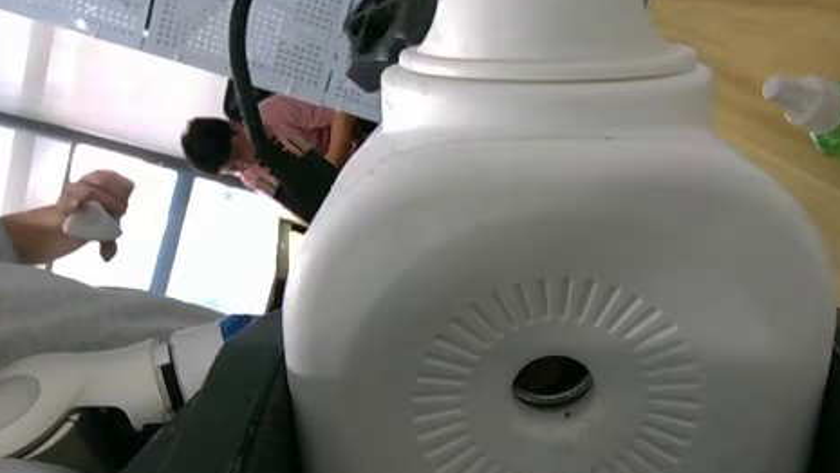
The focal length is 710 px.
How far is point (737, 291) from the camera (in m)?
0.067
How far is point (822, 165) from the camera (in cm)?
41.2
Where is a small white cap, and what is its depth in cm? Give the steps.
Position in the image: (813, 103)
Endpoints: (793, 123), (816, 78)
Size in pixels = sqrt((816 - 793)**2 + (123 - 78)**2) = 51 px
Actual size ~ 2.5 cm
Distance = focal length * actual size / size in pixels = 710 * 2.5 / 51 = 34.8 cm
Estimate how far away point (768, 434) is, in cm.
7.2
